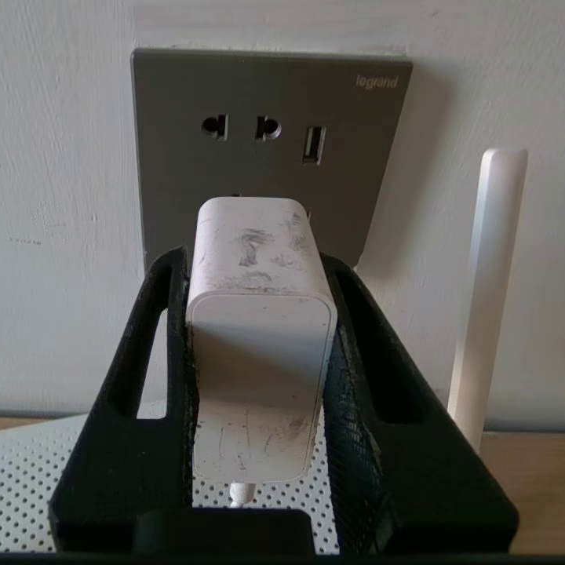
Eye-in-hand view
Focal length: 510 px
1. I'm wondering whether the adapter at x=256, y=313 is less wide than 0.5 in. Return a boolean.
false
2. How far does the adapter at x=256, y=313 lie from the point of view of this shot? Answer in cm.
9.6 cm
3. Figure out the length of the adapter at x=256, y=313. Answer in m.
0.068 m
